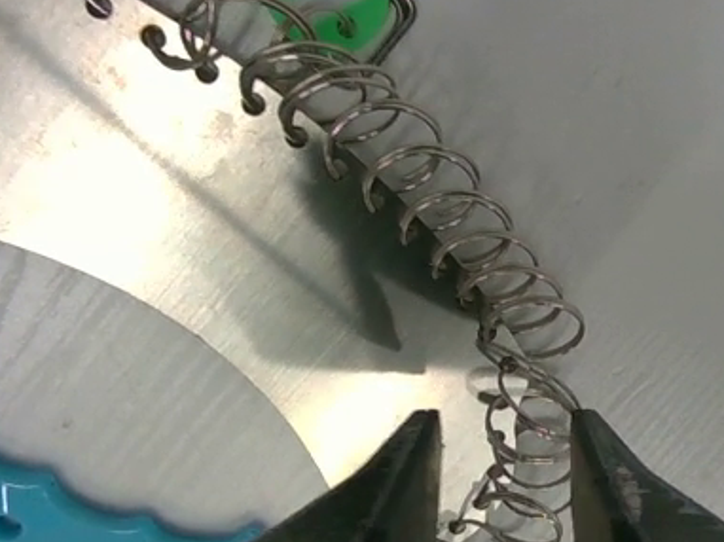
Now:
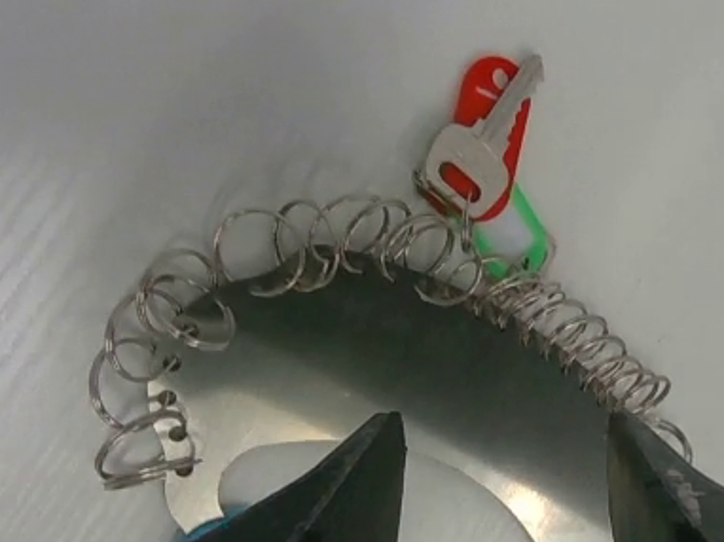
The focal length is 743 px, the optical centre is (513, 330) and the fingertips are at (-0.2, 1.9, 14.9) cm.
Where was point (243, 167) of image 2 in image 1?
out of view
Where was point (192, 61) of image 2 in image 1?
out of view
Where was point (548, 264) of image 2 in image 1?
[392, 37]
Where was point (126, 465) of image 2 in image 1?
out of view
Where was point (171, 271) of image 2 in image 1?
out of view
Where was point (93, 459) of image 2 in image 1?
out of view
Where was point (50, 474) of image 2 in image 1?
out of view
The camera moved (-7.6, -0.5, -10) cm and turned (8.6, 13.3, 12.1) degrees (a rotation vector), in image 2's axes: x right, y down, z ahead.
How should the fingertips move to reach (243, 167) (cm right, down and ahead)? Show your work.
Match in image 1: out of view, so can't triangulate
Depth ≈ 18.7 cm
Right of the camera = (x - centre x) · depth / focal length = (243 - 513) · 18.7 / 743 = -6.8 cm
Down from the camera = (y - centre y) · depth / focal length = (167 - 330) · 18.7 / 743 = -4.1 cm
Offset = (right, down, depth) - fingertips = (-6.8, -4.1, 18.7) - (-0.2, 1.9, 14.9) = (-6.6, -6.0, 3.8) cm
Is that point where the fingertips would close? no
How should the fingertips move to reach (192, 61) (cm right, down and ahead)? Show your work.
Match in image 1: out of view, so can't triangulate
Depth ≈ 17.7 cm
Right of the camera ≈ -7.8 cm
Down from the camera ≈ -6.5 cm
Offset = (right, down, depth) - fingertips = (-7.8, -6.5, 17.7) - (-0.2, 1.9, 14.9) = (-7.6, -8.4, 2.8) cm
Is that point where the fingertips would close? no
